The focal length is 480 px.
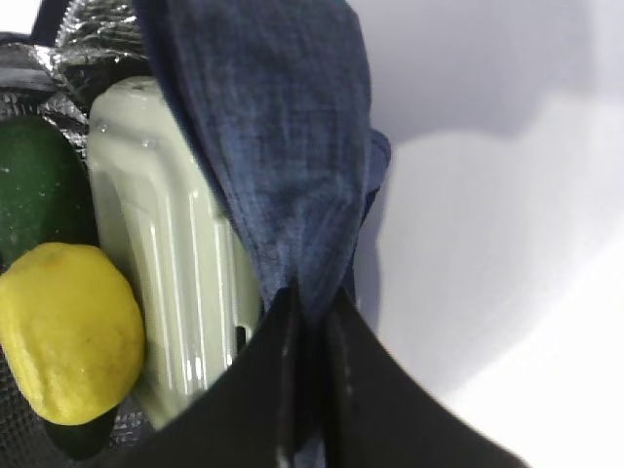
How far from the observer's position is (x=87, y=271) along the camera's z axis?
0.172 meters

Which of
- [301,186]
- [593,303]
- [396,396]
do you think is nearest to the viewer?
[396,396]

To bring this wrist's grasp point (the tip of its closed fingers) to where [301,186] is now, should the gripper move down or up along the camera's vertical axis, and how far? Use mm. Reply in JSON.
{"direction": "up", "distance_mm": 32}

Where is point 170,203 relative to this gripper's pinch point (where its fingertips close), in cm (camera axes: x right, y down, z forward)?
(-4.3, -2.9, 2.6)

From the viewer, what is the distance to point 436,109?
16.5 centimetres

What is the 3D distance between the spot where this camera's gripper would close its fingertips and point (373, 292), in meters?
0.084

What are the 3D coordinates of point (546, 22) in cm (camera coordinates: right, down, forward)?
(6.6, -5.5, 13.7)

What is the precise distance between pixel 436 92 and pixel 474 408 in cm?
11.7

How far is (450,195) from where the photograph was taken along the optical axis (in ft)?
0.555

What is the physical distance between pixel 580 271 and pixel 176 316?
5.03 inches

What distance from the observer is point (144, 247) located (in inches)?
6.49

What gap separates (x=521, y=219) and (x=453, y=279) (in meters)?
0.034

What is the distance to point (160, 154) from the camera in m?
0.147

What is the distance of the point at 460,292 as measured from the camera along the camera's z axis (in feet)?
0.574

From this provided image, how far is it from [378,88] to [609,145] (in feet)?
0.254

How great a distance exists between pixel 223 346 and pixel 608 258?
0.386ft

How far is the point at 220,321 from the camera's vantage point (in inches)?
5.86

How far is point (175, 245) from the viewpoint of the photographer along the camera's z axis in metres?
0.150

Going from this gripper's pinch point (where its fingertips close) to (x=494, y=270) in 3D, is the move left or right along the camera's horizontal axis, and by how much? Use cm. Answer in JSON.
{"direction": "right", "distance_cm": 6.3}

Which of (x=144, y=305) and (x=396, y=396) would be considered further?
(x=144, y=305)

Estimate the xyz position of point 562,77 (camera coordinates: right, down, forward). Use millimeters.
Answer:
(71, -40, 138)

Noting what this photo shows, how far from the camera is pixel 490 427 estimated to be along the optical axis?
179 millimetres

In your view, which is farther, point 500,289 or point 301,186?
point 500,289

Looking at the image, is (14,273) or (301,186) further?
(14,273)

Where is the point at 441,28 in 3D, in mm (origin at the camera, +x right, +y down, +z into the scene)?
(41, -61, 157)

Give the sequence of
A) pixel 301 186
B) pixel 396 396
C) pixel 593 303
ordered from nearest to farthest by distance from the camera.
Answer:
pixel 396 396 → pixel 301 186 → pixel 593 303

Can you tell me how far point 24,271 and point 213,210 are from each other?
0.079 metres
